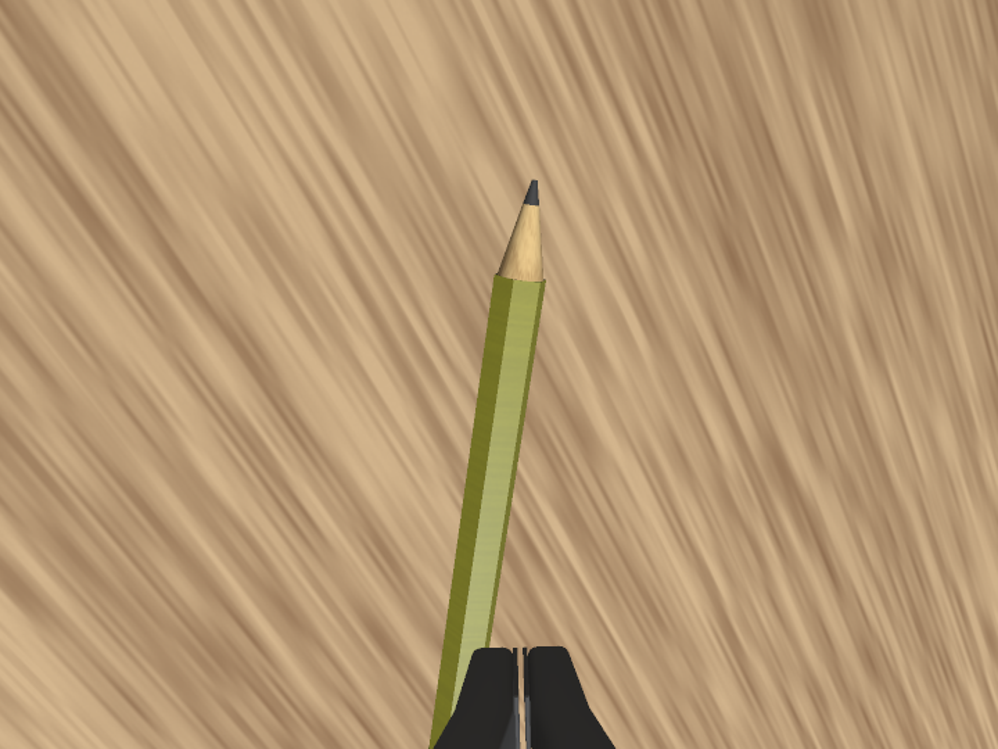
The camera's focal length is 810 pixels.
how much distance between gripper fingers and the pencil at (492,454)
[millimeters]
The gap is 42 millimeters.
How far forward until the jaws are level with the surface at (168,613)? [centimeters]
Something like 2.5 centimeters.
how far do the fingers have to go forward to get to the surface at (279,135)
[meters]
The surface at (279,135): 0.021 meters.
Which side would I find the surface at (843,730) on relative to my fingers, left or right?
Confirmed: right.
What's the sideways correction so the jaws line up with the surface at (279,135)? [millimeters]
Roughly 43 millimeters to the left.
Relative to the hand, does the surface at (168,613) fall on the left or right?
Left, no doubt.
